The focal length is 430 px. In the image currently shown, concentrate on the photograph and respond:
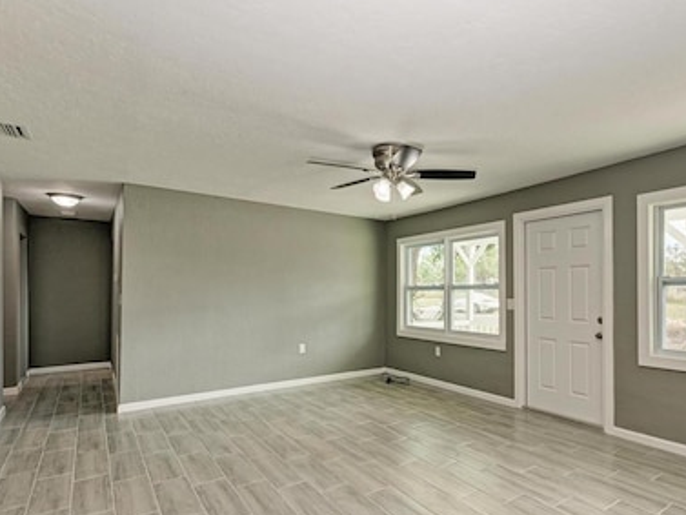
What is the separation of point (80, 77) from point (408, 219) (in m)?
4.38

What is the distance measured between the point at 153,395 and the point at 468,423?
3407mm

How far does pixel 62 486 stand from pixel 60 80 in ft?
8.24

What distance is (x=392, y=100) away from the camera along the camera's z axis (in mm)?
2598

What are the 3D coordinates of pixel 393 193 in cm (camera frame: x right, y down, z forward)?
(60, -66, 458)

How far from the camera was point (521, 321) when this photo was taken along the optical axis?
14.4 ft

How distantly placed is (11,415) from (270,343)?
8.49 ft

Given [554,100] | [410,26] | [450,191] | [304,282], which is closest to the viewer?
[410,26]

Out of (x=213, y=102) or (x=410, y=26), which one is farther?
(x=213, y=102)

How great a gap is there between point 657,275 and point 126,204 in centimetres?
525

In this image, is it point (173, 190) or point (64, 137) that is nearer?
point (64, 137)

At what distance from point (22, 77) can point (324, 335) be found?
13.9 feet

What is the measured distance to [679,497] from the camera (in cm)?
222

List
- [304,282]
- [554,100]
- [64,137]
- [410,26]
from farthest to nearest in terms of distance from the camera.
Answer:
[304,282] > [64,137] > [554,100] > [410,26]

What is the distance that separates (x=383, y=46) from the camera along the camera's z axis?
205cm

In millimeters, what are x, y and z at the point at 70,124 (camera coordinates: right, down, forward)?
(-1807, -889, 3378)

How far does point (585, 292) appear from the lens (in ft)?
12.4

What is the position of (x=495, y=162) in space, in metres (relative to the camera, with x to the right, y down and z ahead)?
(1.40, -0.83, 3.68)

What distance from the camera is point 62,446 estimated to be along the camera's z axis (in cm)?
384

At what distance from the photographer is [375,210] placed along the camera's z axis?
5916mm

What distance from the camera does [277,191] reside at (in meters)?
5.14

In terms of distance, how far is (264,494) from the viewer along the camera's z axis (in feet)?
8.99
